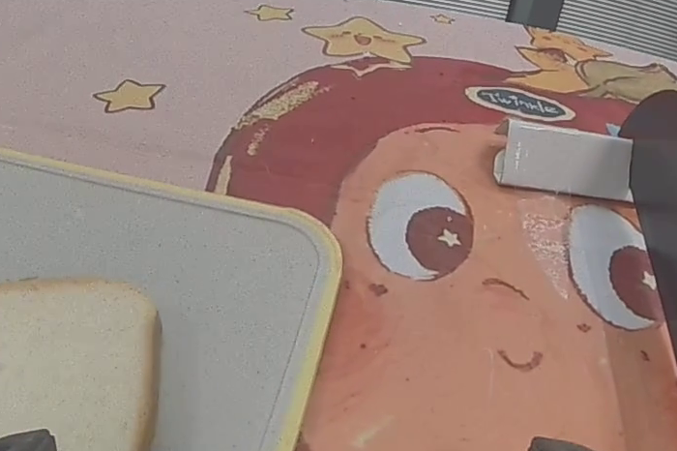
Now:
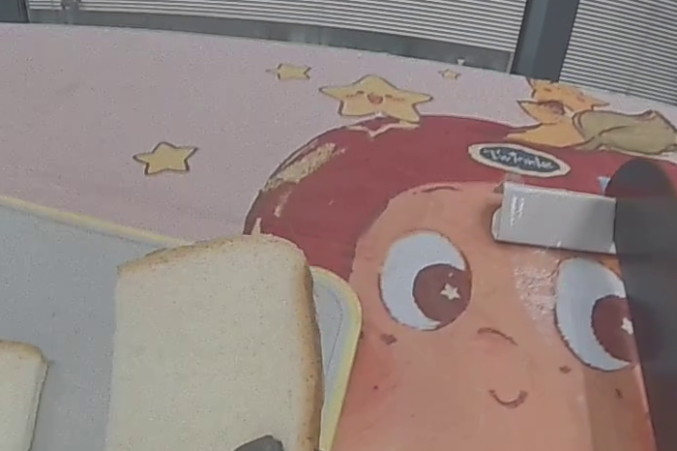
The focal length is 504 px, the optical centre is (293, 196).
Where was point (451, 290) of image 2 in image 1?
[450, 236]
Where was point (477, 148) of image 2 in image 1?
[474, 90]
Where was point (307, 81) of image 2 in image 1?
[288, 22]
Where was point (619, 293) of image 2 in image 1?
[639, 245]
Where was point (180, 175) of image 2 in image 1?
[143, 113]
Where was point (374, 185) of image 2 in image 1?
[360, 126]
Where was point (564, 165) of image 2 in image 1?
[569, 111]
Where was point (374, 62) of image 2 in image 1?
[361, 12]
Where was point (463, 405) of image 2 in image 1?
[468, 367]
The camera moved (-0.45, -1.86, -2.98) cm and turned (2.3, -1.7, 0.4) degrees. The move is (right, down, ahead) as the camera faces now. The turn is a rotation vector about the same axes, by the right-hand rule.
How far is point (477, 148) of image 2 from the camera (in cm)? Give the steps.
Same point in image 1: (474, 90)
Lens distortion: too large to triangulate
Depth ~ 31.4 cm
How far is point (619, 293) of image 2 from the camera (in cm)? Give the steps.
Same point in image 1: (639, 245)
Lens distortion: too large to triangulate
Depth ~ 20.7 cm
